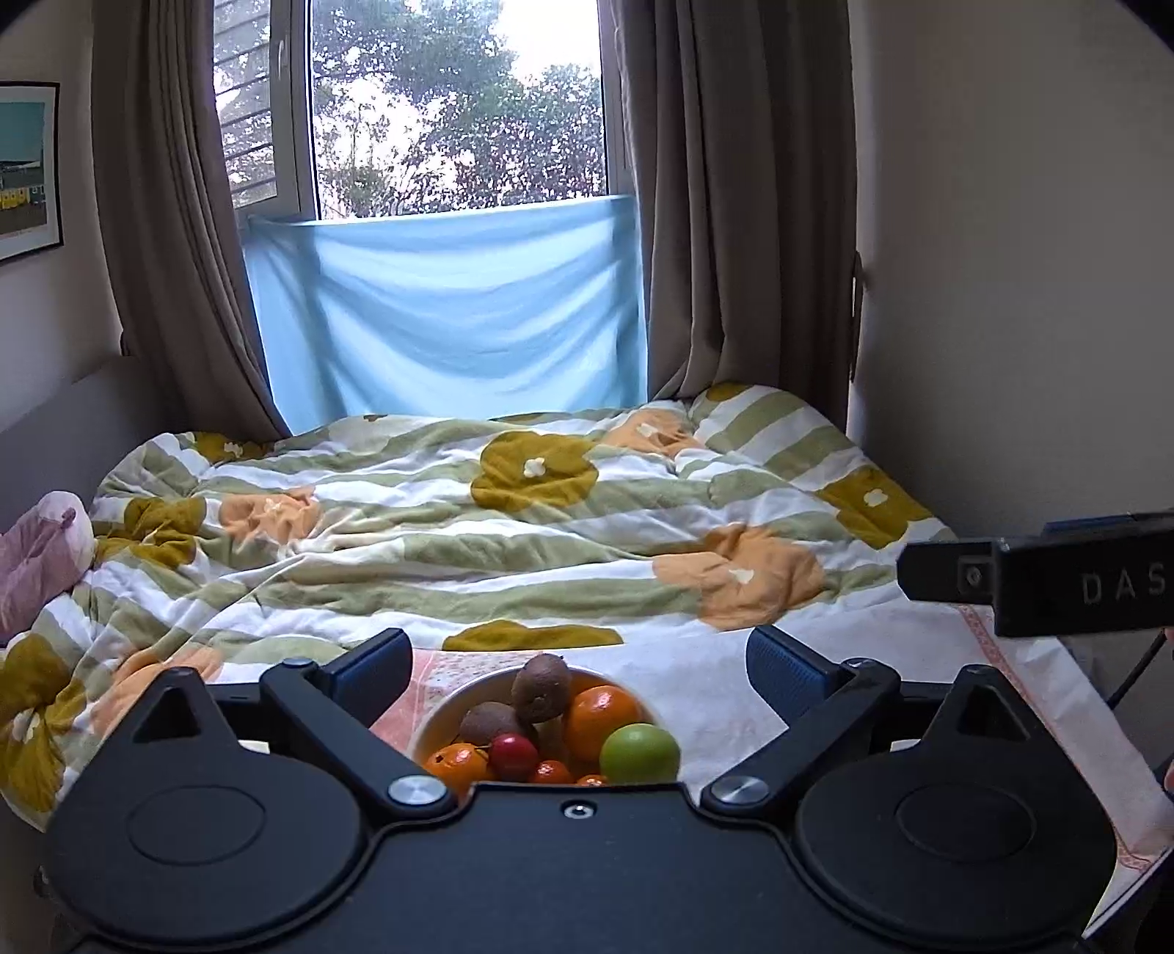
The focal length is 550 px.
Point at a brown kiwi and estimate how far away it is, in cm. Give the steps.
Location: (540, 693)
Opposite edges: (512, 687), (570, 687)
Apparent size = 570 - 512 = 58 px
True size ~ 4.4 cm
Depth = focal length * true size / apparent size = 550 * 4.4 / 58 = 41.7 cm
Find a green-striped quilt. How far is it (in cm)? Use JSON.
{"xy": [727, 508], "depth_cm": 98.6}
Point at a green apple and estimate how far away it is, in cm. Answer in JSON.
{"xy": [637, 753], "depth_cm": 33.2}
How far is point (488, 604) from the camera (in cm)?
84.2
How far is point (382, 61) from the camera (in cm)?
108.3
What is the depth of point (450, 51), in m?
1.097
